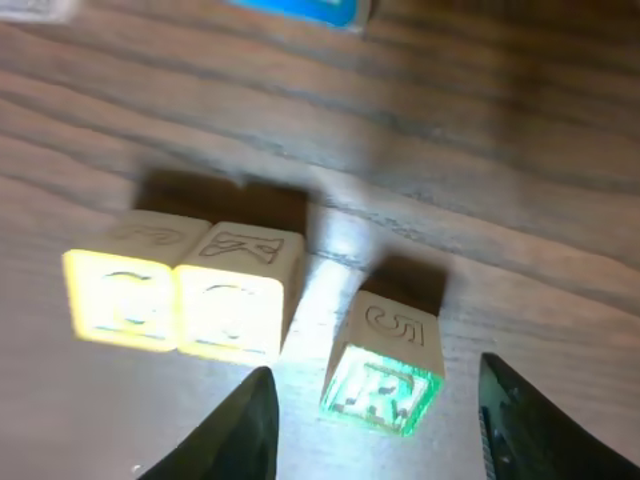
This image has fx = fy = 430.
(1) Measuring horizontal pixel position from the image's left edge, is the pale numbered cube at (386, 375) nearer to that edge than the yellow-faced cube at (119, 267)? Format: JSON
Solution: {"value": "no"}
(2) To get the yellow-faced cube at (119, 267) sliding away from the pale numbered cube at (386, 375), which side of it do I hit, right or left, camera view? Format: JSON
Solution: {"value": "right"}
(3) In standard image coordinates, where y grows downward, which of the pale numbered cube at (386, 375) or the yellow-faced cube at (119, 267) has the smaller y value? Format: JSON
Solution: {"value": "the yellow-faced cube"}
